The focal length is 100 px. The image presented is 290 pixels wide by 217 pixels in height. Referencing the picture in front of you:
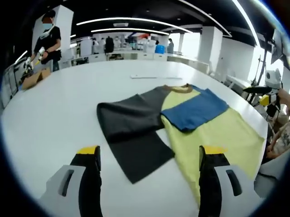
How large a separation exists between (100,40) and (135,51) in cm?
426.8

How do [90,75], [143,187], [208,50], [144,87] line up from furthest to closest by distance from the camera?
[208,50]
[90,75]
[144,87]
[143,187]

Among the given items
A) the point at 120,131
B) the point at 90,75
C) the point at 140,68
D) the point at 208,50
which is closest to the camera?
the point at 120,131

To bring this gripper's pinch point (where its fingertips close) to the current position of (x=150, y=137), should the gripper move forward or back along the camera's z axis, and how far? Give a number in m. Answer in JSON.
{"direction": "forward", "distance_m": 0.059}

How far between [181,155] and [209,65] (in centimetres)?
375.6

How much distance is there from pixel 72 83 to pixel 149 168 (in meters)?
0.508

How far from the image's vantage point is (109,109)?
0.223m

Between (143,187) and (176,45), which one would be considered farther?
(176,45)

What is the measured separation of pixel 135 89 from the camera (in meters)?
0.338

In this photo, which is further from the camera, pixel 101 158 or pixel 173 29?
pixel 173 29

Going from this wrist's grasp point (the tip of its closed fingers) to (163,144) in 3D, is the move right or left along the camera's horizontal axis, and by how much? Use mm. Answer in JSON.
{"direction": "right", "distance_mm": 30}

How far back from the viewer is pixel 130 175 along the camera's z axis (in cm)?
11.8

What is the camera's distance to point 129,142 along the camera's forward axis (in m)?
0.168

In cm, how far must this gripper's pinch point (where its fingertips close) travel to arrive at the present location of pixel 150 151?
4.4

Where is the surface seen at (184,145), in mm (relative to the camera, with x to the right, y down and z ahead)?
(70, 76, 171)

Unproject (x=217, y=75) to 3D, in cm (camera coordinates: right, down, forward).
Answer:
(281.5, -129.7, 304.8)

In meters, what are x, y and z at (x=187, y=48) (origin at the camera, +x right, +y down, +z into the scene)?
(2.191, -3.320, 4.374)

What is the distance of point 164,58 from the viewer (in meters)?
2.263

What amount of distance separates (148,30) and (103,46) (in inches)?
186.46

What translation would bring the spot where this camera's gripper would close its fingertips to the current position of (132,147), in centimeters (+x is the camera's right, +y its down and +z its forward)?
(-2.7, 2.3, 3.6)

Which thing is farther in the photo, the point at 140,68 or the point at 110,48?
the point at 110,48

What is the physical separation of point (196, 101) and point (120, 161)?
11.44 inches

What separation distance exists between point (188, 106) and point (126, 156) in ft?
0.733

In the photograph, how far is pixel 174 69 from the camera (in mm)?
692

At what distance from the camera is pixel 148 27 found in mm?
4552

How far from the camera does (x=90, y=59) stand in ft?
5.669

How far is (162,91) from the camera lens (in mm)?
338
